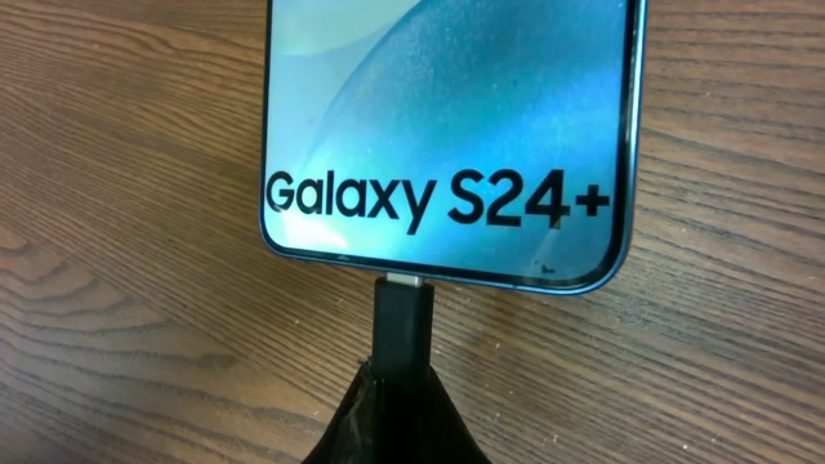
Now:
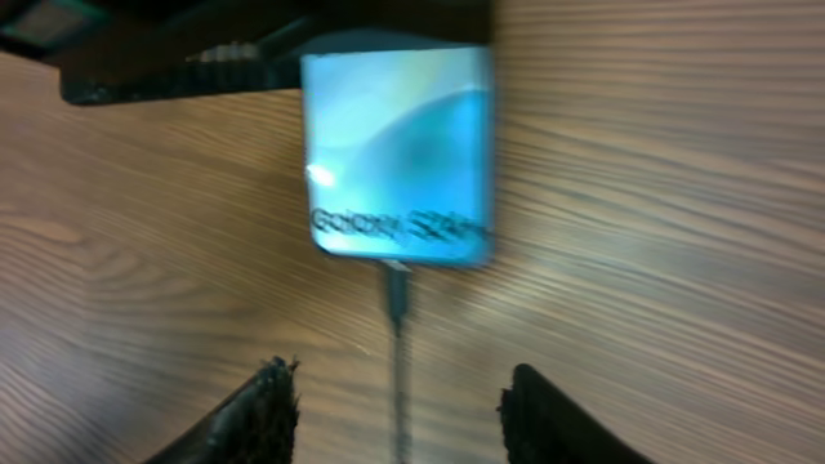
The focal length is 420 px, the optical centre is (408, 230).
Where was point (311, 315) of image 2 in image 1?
[308, 373]
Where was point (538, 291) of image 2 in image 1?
[649, 370]
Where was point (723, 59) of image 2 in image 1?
out of view
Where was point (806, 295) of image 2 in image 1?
out of view
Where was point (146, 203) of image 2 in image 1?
[105, 204]
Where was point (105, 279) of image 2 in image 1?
[48, 299]
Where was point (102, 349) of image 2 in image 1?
[36, 393]
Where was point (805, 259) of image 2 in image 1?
out of view
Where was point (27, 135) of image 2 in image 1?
out of view
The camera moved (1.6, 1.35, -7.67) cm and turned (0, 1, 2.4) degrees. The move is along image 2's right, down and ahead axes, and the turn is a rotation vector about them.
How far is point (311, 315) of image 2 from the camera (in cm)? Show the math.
In image 1: (308, 373)
Lens distortion: small
With the camera's turn undone = (308, 373) rotated by (0, -1, -2.4) degrees = (306, 378)
Disparity in y = 378 - 315 = 63 px
Pixels from centre = 378 - 230 = 148 px
Depth = (focal length · move down - pixels from centre · move ahead) / disparity = (420 · 1.35 - 148 · (-7.67)) / 63 = (567 - (-1135.16)) / 63 = 1702.16 / 63 = 27.0 cm
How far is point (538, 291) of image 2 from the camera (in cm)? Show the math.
In image 1: (649, 370)
Lens distortion: small
With the camera's turn undone = (649, 370) rotated by (0, -1, -2.4) degrees = (645, 359)
Disparity in x = 645 - 538 = 107 px
Pixels from centre = 645 - 408 = 237 px
Depth = (focal length · move right - pixels from centre · move ahead) / disparity = (420 · 1.6 - 237 · (-7.67)) / 107 = (672 - (-1817.79)) / 107 = 2489.79 / 107 = 23.3 cm
